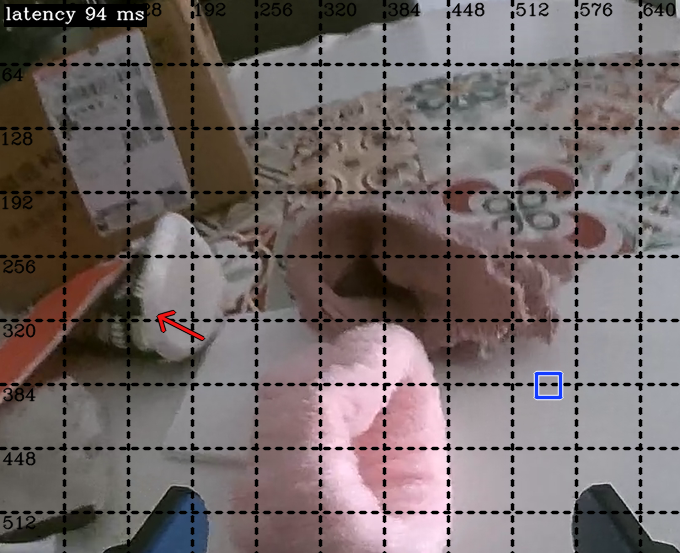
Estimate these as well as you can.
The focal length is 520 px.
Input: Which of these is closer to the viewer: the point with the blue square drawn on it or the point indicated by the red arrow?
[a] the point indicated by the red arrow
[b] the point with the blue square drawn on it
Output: [b] the point with the blue square drawn on it
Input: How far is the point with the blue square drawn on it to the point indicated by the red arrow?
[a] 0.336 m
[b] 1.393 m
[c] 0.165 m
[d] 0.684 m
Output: [c] 0.165 m
